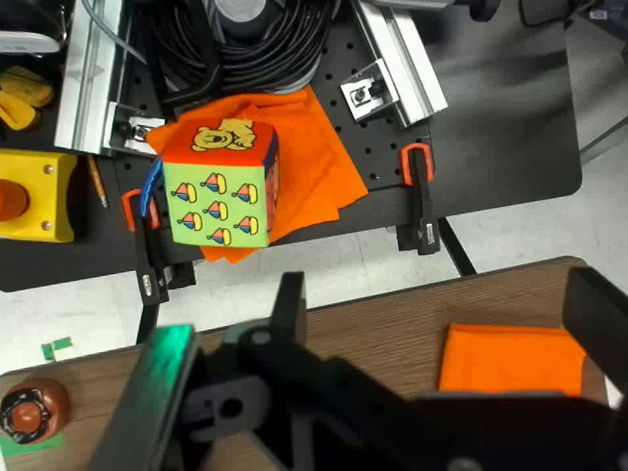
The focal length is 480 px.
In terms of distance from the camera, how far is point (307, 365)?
9.8 cm

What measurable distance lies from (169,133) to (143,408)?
389mm

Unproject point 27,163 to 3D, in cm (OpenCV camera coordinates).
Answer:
(-24.6, -6.2, 43.7)

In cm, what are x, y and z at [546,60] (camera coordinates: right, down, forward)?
(23.5, -17.7, 46.8)

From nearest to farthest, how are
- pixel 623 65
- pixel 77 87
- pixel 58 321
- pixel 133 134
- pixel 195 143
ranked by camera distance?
pixel 195 143
pixel 77 87
pixel 133 134
pixel 623 65
pixel 58 321

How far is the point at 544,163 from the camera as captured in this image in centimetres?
47.6

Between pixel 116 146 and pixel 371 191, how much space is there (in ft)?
0.790

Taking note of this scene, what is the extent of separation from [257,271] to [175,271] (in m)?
0.735

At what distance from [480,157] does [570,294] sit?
347mm

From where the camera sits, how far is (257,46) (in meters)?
0.434

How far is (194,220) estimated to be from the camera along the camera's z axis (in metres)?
0.381

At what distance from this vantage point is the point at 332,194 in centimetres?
47.2

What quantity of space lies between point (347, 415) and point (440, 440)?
0.66 inches

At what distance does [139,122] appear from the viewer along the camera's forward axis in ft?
1.518

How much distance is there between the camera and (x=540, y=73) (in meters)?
0.469

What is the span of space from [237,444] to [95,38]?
411 millimetres

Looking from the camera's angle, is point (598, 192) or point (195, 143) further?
point (598, 192)

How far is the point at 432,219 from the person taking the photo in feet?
1.488

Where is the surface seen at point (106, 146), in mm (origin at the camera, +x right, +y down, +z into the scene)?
(-183, -79, 443)

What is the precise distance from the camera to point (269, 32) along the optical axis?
1.445 feet

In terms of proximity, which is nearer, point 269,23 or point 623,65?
point 269,23

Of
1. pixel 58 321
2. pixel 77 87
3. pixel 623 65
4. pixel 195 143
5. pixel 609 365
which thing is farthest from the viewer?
pixel 58 321

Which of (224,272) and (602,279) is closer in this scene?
(602,279)
